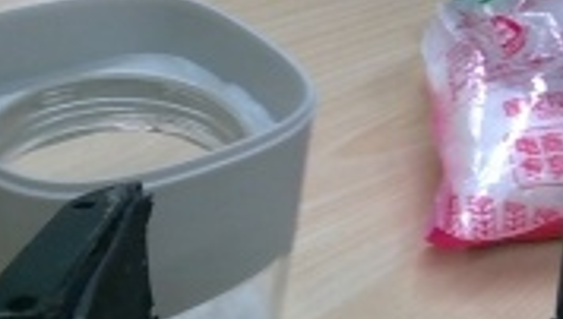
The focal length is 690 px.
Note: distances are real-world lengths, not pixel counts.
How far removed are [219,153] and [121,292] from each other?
0.137 feet

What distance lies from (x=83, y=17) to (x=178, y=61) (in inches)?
1.00

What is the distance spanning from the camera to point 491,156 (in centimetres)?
25.5

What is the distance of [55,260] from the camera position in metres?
0.076

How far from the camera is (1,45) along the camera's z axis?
15.9 cm

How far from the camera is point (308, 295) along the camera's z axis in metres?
0.237

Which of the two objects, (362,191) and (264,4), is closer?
(362,191)

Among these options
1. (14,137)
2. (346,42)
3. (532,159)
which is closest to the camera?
(14,137)

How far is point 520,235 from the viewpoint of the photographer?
25.2cm

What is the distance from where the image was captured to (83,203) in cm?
9.0

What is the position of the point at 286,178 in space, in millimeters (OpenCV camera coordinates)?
(1, 4, 141)

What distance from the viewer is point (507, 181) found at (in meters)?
0.249

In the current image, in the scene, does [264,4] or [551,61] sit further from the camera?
[264,4]

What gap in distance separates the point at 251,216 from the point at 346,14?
1.069 feet

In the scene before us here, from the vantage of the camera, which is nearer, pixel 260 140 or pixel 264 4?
pixel 260 140

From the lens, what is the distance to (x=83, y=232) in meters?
0.082

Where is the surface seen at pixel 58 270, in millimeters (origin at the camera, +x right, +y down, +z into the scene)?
(-24, 12, 74)

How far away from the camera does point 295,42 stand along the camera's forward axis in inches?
15.85

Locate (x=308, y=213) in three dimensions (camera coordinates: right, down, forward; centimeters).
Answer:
(1.1, 2.2, 27.4)

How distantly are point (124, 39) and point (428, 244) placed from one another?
5.73 inches

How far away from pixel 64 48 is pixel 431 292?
150mm

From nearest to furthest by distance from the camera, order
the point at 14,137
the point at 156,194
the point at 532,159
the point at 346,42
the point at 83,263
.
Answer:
the point at 83,263
the point at 156,194
the point at 14,137
the point at 532,159
the point at 346,42

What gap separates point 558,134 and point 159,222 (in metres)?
0.186
